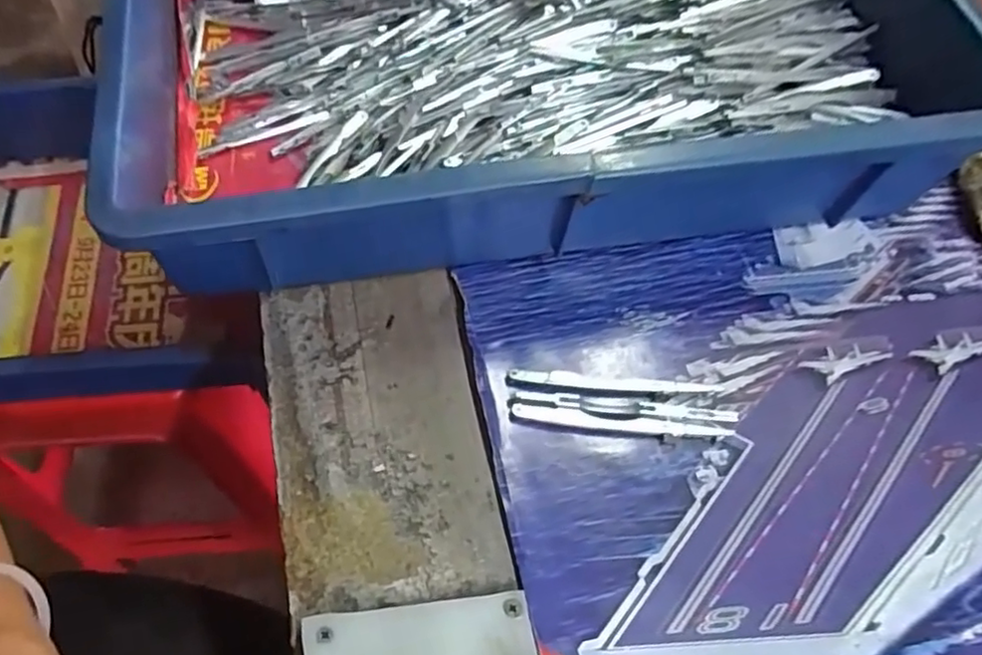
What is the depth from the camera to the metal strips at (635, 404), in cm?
31.2
